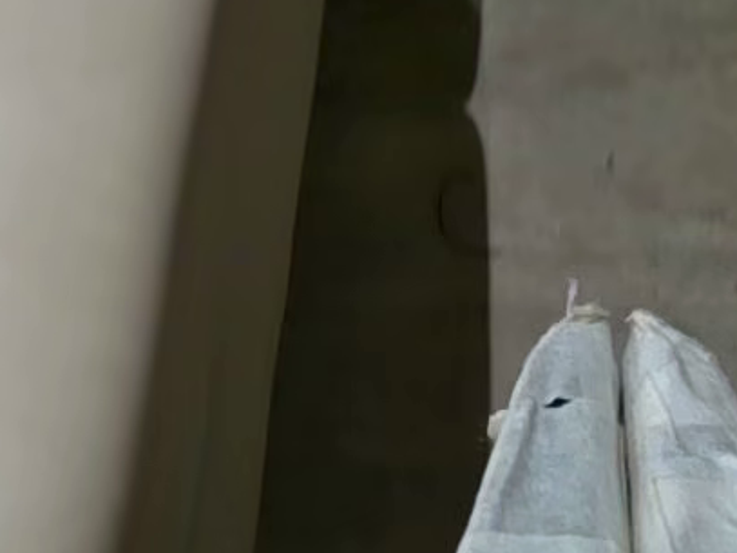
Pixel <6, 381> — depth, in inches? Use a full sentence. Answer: Seen from the camera, pixel <6, 381> lies at a depth of 14.8 in.
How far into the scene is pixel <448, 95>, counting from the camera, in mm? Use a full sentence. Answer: Pixel <448, 95> sits 1070 mm from the camera.
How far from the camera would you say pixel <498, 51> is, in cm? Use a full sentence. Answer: Pixel <498, 51> is at a depth of 110.4 cm.
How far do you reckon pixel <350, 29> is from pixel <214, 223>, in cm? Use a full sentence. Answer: In the real scene, pixel <350, 29> and pixel <214, 223> are separated by 67.1 cm, point to point.
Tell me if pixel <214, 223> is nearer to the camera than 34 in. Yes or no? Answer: Yes
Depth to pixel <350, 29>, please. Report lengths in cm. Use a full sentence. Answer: From the viewpoint of this photo, pixel <350, 29> is 113.3 cm away.
